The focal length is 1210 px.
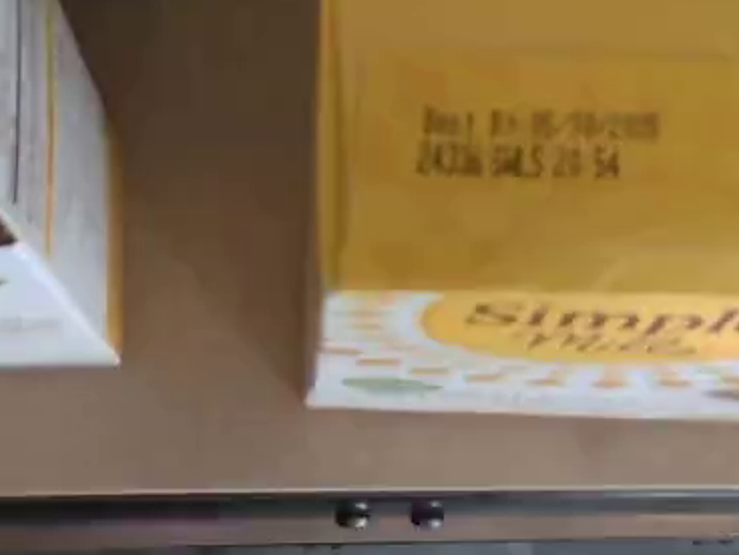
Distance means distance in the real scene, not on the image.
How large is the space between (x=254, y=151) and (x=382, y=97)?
0.477 feet

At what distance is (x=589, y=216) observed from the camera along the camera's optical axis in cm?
15.8

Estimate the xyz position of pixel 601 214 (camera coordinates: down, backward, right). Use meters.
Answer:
(-0.008, -0.158, 0.030)

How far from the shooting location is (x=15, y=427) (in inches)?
10.99

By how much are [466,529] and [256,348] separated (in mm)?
665

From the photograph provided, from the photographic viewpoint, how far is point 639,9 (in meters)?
0.166

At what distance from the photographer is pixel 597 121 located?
0.526ft

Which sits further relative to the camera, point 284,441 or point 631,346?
point 284,441

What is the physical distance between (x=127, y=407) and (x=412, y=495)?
2.84 inches

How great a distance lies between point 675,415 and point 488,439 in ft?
0.142

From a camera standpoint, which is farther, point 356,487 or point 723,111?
point 356,487

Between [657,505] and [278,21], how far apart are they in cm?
15.7

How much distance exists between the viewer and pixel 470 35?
162mm

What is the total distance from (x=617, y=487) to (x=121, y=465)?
0.381 feet

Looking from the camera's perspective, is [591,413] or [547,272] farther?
[591,413]

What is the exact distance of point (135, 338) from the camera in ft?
0.940

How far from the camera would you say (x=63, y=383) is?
28.2 centimetres

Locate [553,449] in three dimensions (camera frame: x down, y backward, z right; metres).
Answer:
(0.041, -0.287, 0.043)

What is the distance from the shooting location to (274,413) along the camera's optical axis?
285 mm

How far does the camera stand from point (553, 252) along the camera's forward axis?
0.156 meters

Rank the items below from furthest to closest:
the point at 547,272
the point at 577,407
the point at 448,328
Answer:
1. the point at 577,407
2. the point at 448,328
3. the point at 547,272

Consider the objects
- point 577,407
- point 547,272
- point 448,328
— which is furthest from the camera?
point 577,407

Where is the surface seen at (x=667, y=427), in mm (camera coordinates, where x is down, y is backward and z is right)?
(36, -290, 71)
